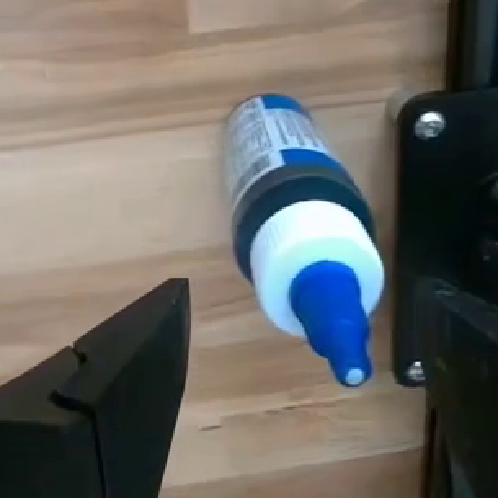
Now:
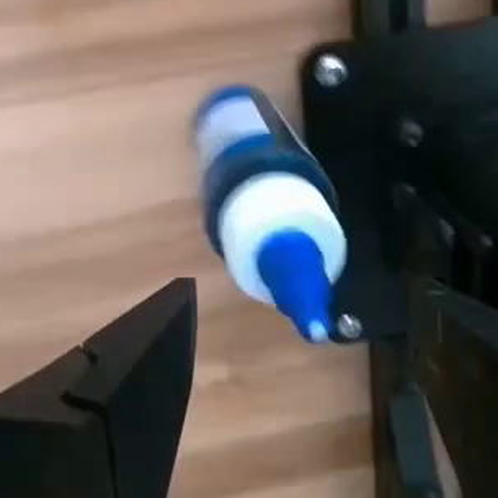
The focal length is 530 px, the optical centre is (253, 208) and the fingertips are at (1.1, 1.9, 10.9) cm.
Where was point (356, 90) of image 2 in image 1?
[450, 142]
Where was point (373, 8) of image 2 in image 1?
[475, 59]
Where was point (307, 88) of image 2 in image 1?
[405, 141]
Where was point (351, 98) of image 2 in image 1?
[445, 151]
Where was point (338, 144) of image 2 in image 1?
[429, 197]
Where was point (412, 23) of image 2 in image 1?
out of view
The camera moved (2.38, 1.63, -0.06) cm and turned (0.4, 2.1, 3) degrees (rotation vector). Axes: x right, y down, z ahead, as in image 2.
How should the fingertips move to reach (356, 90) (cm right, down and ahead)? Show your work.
Same point in image 1: (450, 142)
Lens distortion: small
Corrected for the turn = (450, 142) rotated by (-0.4, -2.1, -3) degrees = (424, 137)
Disparity in x = 424 − 356 = 68 px
Pixels from centre = 424 − 253 = 171 px
Depth = (focal length × move right − pixels from centre × move ahead) / disparity = (530 × 2.38 − 171 × (-0.06)) / 68 = (1261.4 − (-10.26)) / 68 = 1271.66 / 68 = 18.7 cm
Right of the camera = (x − centre x) × depth / focal length = (356 − 253) × 18.7 / 530 = 3.6 cm
Down from the camera = (y − centre y) × depth / focal length = (90 − 208) × 18.7 / 530 = -4.2 cm
Offset = (right, down, depth) − fingertips = (3.6, -4.2, 18.7) − (1.1, 1.9, 10.9) = (2.5, -6.1, 7.8) cm
Is that point where the fingertips would close? no
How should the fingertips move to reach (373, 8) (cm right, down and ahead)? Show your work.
Same point in image 1: (475, 59)
Lens distortion: small
Corrected for the turn = (475, 59) rotated by (-0.4, -2.1, -3) degrees = (444, 54)
Disparity in x = 444 − 373 = 71 px
Pixels from centre = 444 − 253 = 191 px
Depth = (focal length × move right − pixels from centre × move ahead) / disparity = (530 × 2.38 − 191 × (-0.06)) / 71 = (1261.4 − (-11.46)) / 71 = 1272.86 / 71 = 17.9 cm
Right of the camera = (x − centre x) × depth / focal length = (373 − 253) × 17.9 / 530 = 4.1 cm
Down from the camera = (y − centre y) × depth / focal length = (8 − 208) × 17.9 / 530 = -6.8 cm
Offset = (right, down, depth) − fingertips = (4.1, -6.8, 17.9) − (1.1, 1.9, 10.9) = (3.0, -8.7, 7.0) cm
Is that point where the fingertips would close? no
